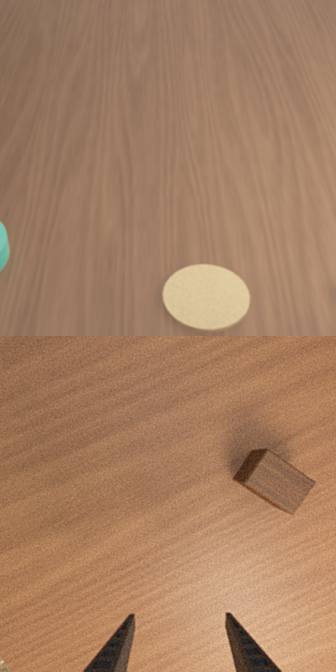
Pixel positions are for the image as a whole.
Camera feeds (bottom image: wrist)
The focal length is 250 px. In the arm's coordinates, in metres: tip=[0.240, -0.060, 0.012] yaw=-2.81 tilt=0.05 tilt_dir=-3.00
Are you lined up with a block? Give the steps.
Block: at (273, 480)
Going straight down, the gripper lands at: (176, 575)
Gap right in the picture ≈ 0.071 m
Gap up in the picture ≈ 0.088 m
Picture right, in the arm's axes = (cos(yaw), sin(yaw)) = (cos(-2.81), sin(-2.81)) = (-0.946, -0.326)
Picture up, in the arm's axes = (-sin(yaw), cos(yaw)) = (0.326, -0.946)
Move = gap right × picture right + gap up × picture up = 0.071 × (-0.946, -0.326) + 0.088 × (0.326, -0.946) = (-0.038, -0.106) m
New position = tip + move = (0.240, -0.060) + (-0.038, -0.106) = (0.202, -0.166) m
Length of the move = √((-0.038)² + (-0.106)²) = 0.113 m
Lined up (within 0.02 m)? 0.113 ≥ 0.02, so no
